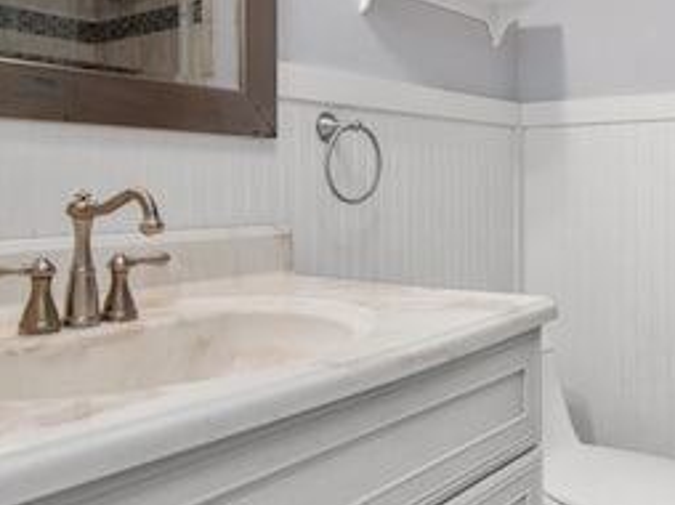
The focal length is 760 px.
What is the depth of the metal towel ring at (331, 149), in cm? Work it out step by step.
Opposite edges: (332, 111), (349, 206)
Physical size: about 18.9 cm
Size in the image = sqrt((349 - 332)^2 + (206 - 111)^2) = 97 px
Depth = focal length * physical size / size in the image = 760 * 18.9 / 97 = 148.1 cm
